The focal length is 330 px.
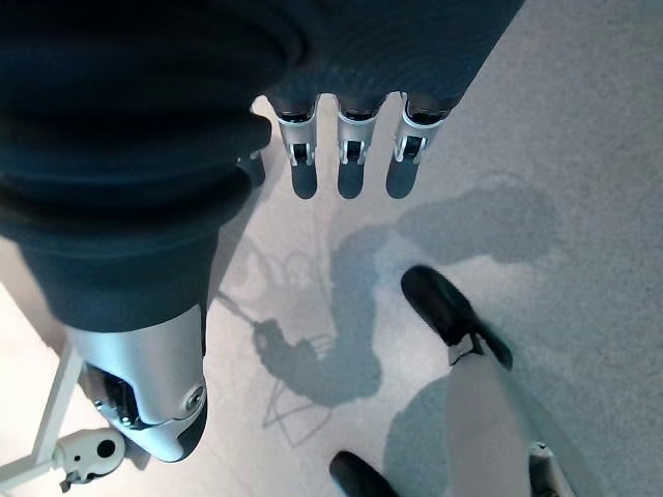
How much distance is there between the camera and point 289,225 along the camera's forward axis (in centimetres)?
68.2

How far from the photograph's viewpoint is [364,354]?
0.607 meters

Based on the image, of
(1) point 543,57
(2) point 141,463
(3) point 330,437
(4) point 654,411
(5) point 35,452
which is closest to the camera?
(4) point 654,411

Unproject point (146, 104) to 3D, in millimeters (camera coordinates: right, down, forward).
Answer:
(-28, -27, 56)

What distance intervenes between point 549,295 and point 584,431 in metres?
0.201

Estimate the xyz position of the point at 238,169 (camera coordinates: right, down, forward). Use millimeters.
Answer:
(-19, -23, 81)

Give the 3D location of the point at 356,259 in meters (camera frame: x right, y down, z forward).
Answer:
(0.080, -0.010, 0.618)

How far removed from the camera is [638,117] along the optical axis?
1.490 feet

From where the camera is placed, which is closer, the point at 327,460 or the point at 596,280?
the point at 596,280

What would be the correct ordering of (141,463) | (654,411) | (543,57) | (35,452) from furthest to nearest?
(141,463) → (35,452) → (543,57) → (654,411)

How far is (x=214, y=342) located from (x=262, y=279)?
0.202m

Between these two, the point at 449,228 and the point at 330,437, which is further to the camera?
the point at 330,437

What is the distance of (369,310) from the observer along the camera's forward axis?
0.605m

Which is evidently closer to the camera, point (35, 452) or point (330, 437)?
point (330, 437)

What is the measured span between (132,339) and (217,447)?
0.799 meters

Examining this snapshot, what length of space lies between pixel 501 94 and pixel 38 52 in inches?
25.15

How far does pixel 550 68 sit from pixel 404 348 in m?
0.499

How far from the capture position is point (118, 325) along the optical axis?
8.5 centimetres

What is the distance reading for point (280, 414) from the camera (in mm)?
681

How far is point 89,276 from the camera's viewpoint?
7.3 cm

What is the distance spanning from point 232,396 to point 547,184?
72.3cm

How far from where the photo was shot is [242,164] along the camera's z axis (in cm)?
15.6

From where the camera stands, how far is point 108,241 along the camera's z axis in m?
0.063
